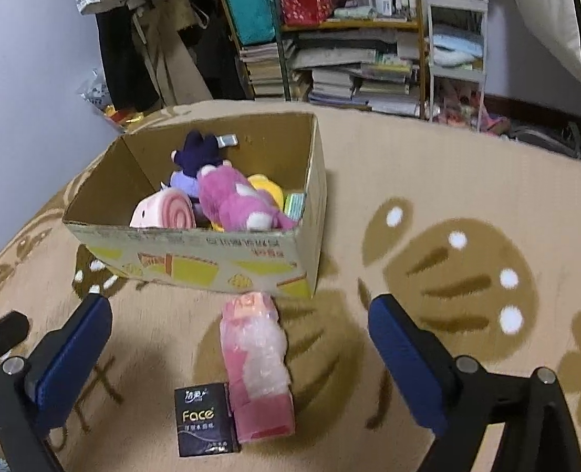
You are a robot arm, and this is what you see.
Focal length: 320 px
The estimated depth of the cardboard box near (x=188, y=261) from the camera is 28.1 centimetres.
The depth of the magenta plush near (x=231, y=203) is 25.2 centimetres.
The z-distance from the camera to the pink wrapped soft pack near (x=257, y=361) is 25.5 centimetres.
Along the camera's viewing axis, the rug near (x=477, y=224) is 31.9 centimetres out.
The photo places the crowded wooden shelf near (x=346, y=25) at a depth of 89.1 centimetres.
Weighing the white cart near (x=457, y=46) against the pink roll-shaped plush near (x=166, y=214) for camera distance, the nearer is the pink roll-shaped plush.
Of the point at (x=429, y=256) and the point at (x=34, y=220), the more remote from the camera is the point at (x=34, y=220).
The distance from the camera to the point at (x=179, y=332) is 30.5 centimetres.
